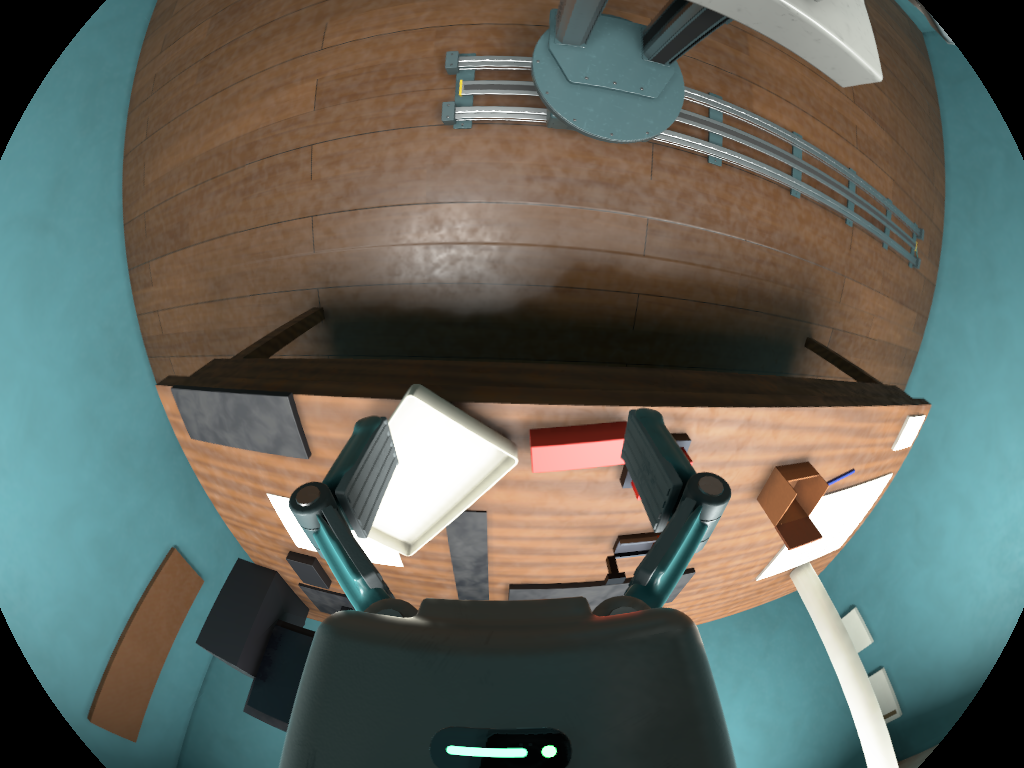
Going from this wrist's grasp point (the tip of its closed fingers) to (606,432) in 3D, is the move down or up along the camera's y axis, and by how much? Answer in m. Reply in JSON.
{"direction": "down", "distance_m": 0.048}

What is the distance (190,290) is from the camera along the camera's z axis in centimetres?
105.0

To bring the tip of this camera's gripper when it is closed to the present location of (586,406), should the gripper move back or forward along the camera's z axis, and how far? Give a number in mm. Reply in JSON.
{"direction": "forward", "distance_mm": 346}

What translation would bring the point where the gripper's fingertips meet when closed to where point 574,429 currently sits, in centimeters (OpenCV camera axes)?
(9.3, 4.5, 35.1)

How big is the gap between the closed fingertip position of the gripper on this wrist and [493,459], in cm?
38.2

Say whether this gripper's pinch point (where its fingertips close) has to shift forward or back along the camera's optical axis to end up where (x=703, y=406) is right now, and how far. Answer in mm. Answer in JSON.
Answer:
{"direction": "forward", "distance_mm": 353}

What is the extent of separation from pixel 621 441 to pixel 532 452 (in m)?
0.128

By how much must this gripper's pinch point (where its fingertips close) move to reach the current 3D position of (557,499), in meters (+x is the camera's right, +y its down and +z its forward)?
(0.082, 0.183, 0.436)

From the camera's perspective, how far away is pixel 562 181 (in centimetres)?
95.4

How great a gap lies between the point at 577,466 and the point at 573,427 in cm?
5.8

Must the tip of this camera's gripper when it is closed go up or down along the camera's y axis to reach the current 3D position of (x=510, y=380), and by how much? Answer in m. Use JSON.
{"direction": "up", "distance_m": 0.028}

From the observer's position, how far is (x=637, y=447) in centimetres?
11.8

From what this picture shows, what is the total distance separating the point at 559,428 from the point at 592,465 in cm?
7.4

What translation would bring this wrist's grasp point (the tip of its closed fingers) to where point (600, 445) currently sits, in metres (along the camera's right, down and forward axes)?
(0.126, 0.065, 0.324)

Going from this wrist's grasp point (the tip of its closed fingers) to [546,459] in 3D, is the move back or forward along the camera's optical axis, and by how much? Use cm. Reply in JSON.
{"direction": "forward", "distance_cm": 33.4}

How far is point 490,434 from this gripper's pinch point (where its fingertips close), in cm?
33.3

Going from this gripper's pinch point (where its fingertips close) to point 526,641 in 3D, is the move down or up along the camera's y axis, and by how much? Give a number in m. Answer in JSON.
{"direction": "down", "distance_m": 0.019}

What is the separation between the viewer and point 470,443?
19.25 inches

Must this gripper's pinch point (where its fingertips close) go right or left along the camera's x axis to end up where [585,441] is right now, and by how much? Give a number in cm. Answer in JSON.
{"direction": "right", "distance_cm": 10.4}

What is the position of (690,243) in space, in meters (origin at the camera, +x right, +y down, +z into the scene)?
(0.651, -0.512, 1.036)
